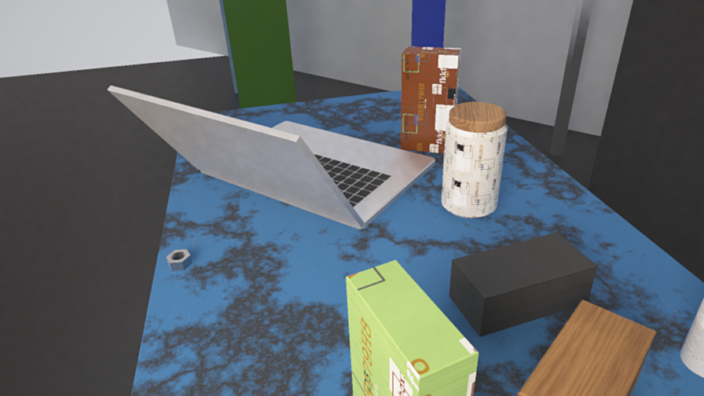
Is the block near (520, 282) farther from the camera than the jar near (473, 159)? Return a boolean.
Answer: false
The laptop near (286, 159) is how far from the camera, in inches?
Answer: approx. 22.2 in
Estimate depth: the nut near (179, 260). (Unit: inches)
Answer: approx. 24.0 in
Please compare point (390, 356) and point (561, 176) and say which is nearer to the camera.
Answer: point (390, 356)
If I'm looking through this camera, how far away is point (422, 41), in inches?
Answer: approx. 79.4 in
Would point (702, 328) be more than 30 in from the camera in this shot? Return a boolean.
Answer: false
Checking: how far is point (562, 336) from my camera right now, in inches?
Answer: approx. 16.1 in
